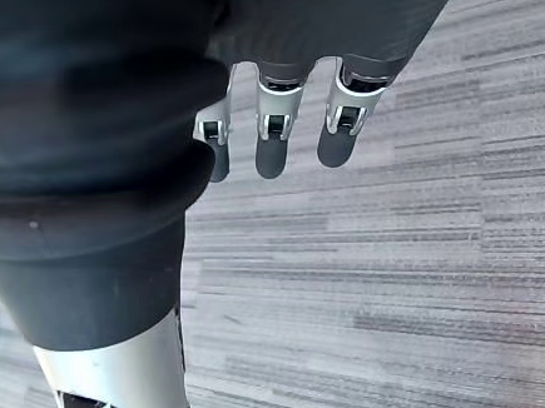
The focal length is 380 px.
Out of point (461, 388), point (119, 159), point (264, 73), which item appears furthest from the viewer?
point (461, 388)

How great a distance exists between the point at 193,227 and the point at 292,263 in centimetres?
24.3

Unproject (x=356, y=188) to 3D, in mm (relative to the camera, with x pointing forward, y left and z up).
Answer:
(685, -140, 24)

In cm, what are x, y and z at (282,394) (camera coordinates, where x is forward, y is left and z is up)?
(59.7, -1.8, -31.2)

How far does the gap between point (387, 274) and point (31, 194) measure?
0.61 meters

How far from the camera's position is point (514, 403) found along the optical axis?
0.51 meters

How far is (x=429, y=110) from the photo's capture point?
0.69 m

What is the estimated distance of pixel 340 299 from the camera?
2.038ft

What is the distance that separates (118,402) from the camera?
6.9cm

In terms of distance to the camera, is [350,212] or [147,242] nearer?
[147,242]

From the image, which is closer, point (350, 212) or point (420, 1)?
point (420, 1)

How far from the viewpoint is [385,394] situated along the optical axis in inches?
21.67

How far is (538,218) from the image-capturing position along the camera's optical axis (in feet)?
1.90

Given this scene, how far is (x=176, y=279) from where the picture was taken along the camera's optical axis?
0.07m

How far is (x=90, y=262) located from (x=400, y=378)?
592 mm

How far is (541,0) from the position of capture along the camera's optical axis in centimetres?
69.0

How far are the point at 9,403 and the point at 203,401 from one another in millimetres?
581

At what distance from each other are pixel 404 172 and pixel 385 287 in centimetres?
19.2

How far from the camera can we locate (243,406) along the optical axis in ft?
2.00

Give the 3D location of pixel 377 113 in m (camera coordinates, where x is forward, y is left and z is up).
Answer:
(0.725, -0.180, 0.156)

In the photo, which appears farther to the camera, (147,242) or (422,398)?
(422,398)

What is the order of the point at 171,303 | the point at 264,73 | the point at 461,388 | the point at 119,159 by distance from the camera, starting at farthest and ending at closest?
the point at 461,388 → the point at 264,73 → the point at 171,303 → the point at 119,159

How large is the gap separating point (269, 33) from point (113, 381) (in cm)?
7.5
